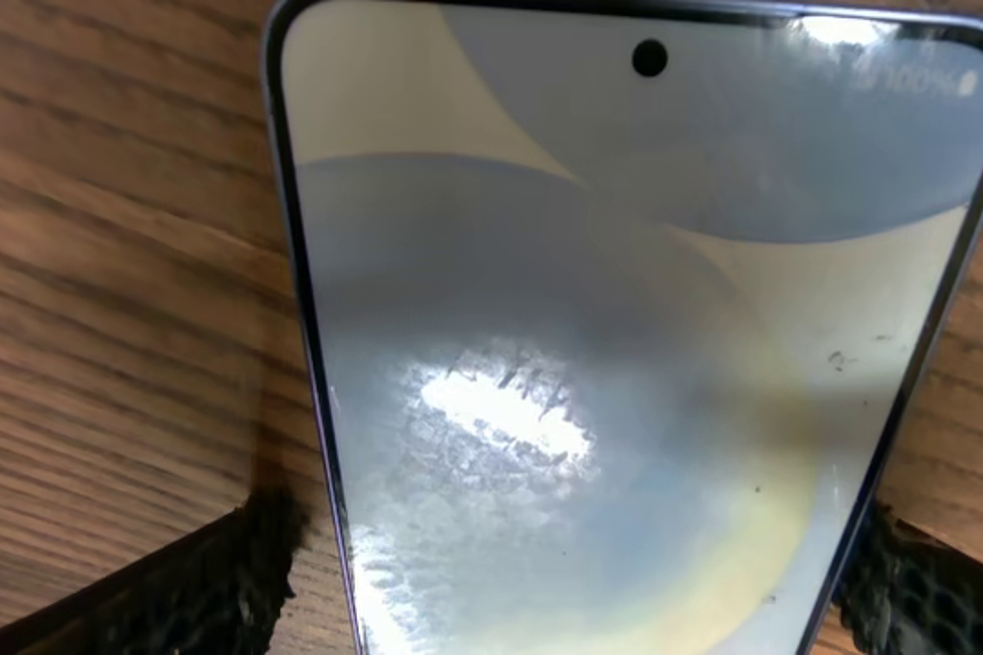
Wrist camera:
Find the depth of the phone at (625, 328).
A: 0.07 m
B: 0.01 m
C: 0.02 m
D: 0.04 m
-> A
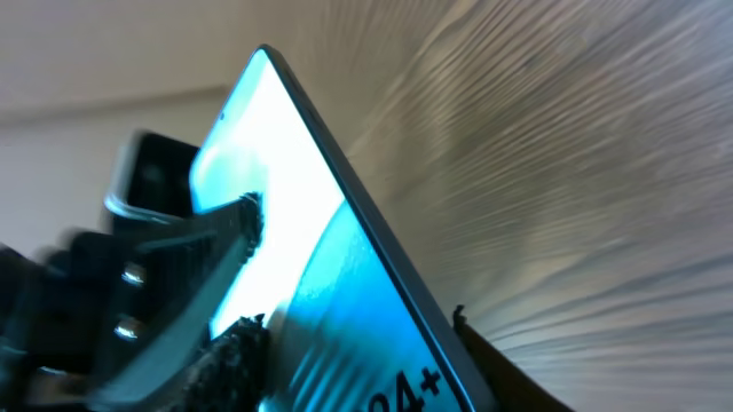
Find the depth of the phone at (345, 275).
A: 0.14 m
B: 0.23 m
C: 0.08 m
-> C
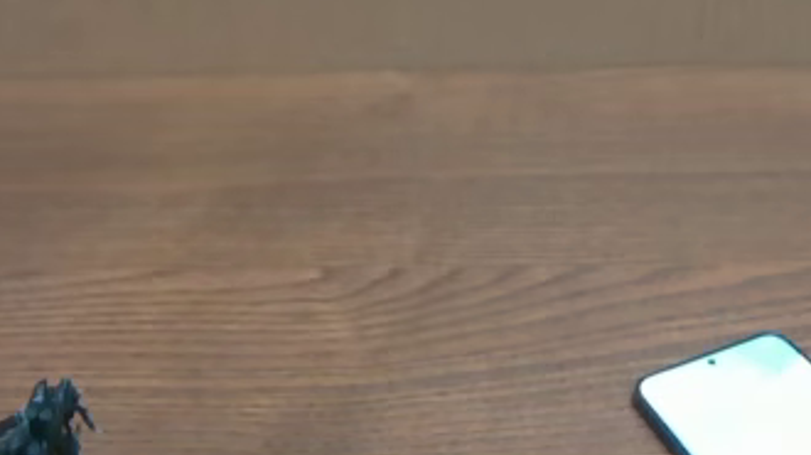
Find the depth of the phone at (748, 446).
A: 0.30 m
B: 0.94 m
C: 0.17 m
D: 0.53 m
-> A
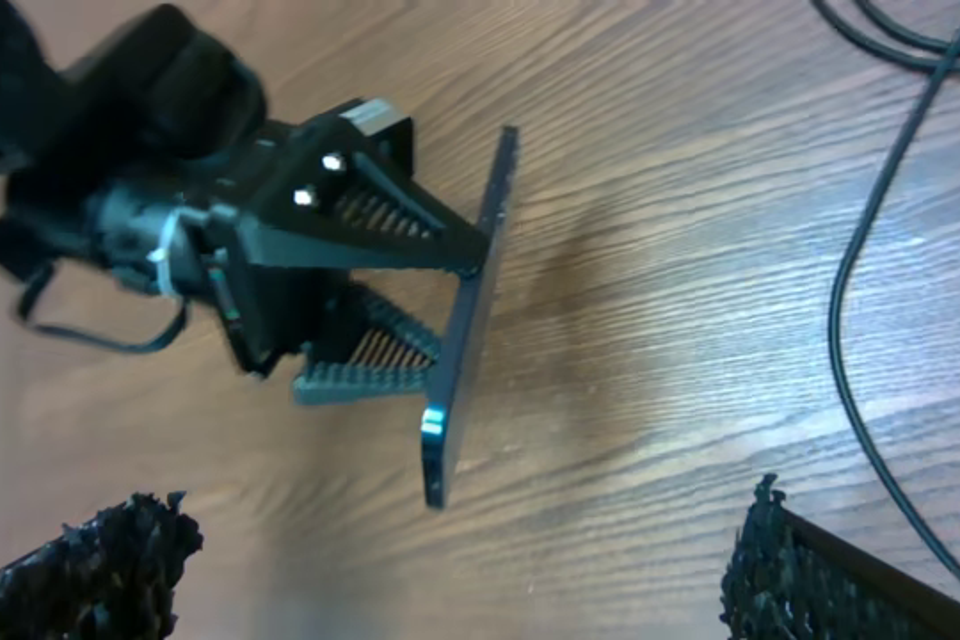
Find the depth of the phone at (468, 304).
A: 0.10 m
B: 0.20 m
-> B
